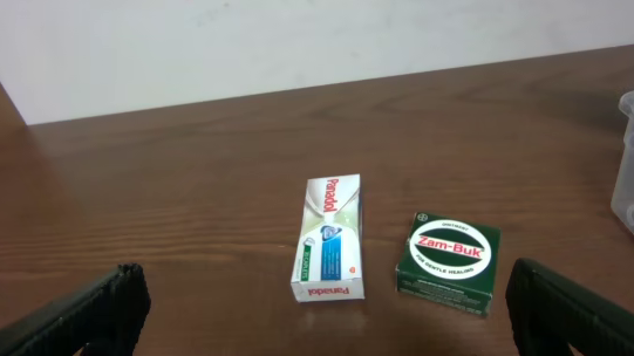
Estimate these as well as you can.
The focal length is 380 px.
left or right to line up w/ the green Zam-Buk box at (449, 258)? Answer: Right.
If I wanted my jaws lined up with the white Panadol box at (327, 274), how far would I slide sideways? Answer: 0.8cm right.
How much further along its pointing direction must the tool tip go to reach the level of the white Panadol box at (327, 274)? Answer: 13.0cm.
What's the approach-axis offset to the green Zam-Buk box at (449, 258) from the fingertips? Answer: 13.3cm.
